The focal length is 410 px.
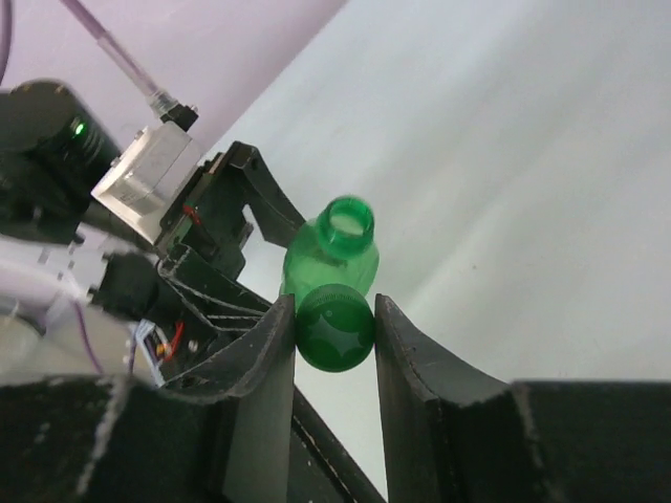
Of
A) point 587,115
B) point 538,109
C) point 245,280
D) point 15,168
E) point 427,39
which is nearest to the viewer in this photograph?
point 15,168

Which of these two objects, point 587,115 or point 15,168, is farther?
point 587,115

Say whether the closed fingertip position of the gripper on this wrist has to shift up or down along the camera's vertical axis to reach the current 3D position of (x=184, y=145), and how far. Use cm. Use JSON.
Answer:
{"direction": "up", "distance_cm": 7.4}

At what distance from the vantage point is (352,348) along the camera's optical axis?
0.451ft

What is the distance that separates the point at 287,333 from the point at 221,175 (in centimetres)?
19.6

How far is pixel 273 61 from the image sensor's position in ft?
2.848

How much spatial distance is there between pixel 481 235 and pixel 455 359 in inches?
16.72

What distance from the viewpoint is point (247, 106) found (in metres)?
0.885

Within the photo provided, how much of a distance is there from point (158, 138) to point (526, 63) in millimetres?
545

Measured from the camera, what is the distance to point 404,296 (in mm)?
495

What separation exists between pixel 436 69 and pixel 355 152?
183mm

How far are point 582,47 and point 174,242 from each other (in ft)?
1.888

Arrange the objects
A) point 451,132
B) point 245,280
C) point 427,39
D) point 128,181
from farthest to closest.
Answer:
1. point 427,39
2. point 245,280
3. point 451,132
4. point 128,181

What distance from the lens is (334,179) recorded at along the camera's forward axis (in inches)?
24.89

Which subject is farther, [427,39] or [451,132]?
[427,39]

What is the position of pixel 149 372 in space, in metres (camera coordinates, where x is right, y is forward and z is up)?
(-0.294, 0.626, -0.183)

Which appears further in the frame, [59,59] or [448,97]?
[59,59]

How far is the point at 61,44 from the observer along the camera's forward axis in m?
0.639

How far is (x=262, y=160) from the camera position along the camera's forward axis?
0.285 meters

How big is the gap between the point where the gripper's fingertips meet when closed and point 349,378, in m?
0.356

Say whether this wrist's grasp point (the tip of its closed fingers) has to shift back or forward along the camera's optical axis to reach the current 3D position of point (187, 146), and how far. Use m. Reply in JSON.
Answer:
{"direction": "forward", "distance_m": 0.068}

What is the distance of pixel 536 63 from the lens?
0.560 meters

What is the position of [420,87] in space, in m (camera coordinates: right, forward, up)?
(0.126, 0.638, 0.260)

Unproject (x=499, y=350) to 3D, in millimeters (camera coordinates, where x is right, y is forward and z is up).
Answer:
(164, 419, -99)

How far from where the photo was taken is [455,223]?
506mm

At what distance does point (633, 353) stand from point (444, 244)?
0.716 feet

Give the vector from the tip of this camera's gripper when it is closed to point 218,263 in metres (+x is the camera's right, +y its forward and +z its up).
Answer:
(-0.089, 0.155, 0.010)
